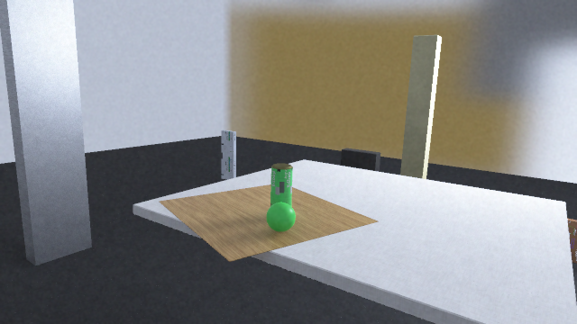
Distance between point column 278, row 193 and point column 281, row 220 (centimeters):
10.6
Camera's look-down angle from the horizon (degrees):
12
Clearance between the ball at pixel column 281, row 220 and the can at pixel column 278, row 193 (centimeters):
3.4
